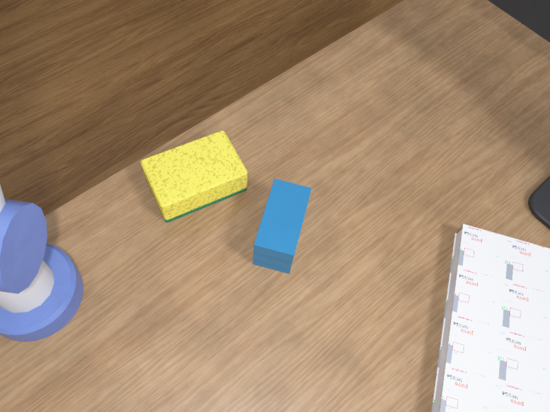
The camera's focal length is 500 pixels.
Between the point at column 27, row 250 and the sponge at column 194, row 175, which is further from where the shot was taken?
Answer: the sponge at column 194, row 175
depth of the block at column 280, row 226
(Unit: cm)
Answer: 52.4cm
quick check: the point at column 62, row 200 or the point at column 463, row 279 closer to cam?
Answer: the point at column 463, row 279
Give me the depth of the point at column 520, row 242. (Unit: cm)
Answer: 56.5cm
Could you check which is nearer to the camera, the point at column 167, row 181 or the point at column 203, row 130?
Answer: the point at column 167, row 181
